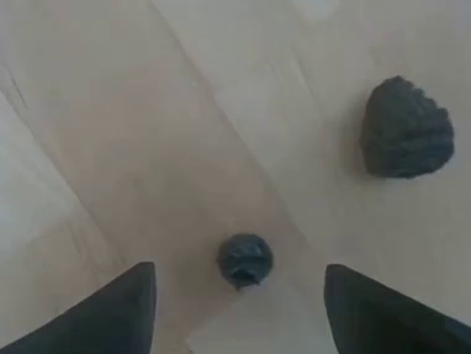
(1) Can I get the width of the small dark round berry? Give it in cm. Number only.
Solution: 1.4
(2) What's the depth to the small dark round berry? Give it in cm. Number only.
Solution: 10.1
(3) please estimate depth for the larger bumpy blackberry
Give it in cm. Number only.
Solution: 9.5
